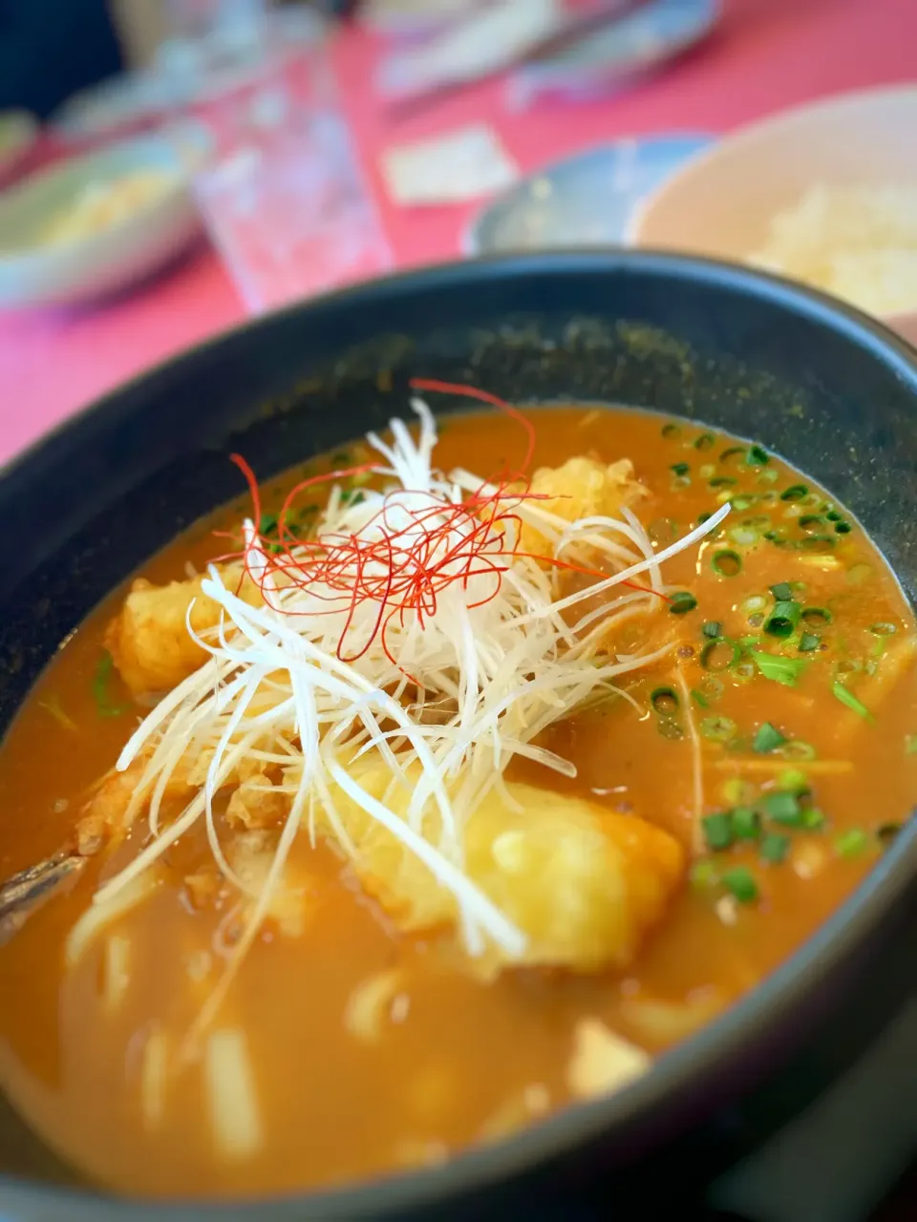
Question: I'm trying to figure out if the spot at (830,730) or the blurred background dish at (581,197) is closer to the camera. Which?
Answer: spot at (830,730)

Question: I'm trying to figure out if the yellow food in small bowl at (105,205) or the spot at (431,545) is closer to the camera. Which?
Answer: spot at (431,545)

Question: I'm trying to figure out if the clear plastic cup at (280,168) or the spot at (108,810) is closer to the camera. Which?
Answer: spot at (108,810)

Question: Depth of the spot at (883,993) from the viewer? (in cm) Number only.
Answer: 31.1

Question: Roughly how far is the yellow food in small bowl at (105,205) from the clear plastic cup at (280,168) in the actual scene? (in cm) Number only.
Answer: 9.8

